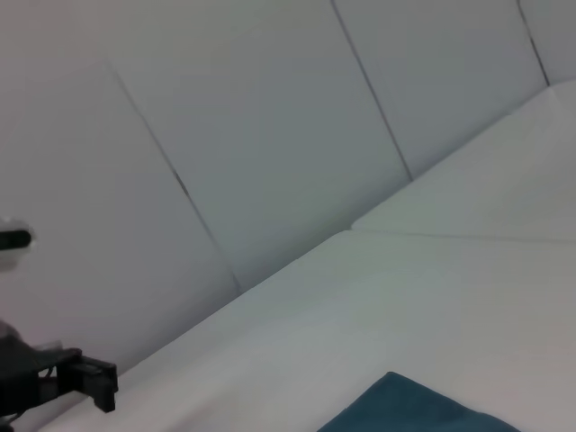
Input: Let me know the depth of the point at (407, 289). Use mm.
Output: 622 mm
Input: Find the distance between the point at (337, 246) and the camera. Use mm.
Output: 882 mm
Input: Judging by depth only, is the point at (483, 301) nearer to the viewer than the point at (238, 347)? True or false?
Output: true
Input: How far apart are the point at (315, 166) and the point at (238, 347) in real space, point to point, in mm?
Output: 404 mm
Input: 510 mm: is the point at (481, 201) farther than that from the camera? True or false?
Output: true
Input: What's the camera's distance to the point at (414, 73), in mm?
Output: 1052 mm
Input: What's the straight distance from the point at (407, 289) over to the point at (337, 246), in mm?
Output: 269 mm
